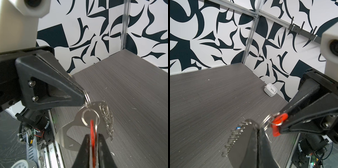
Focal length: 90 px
> what is distance of the red key at (92, 130) to the camera
No need to be exact. Don't use digits.
nine centimetres
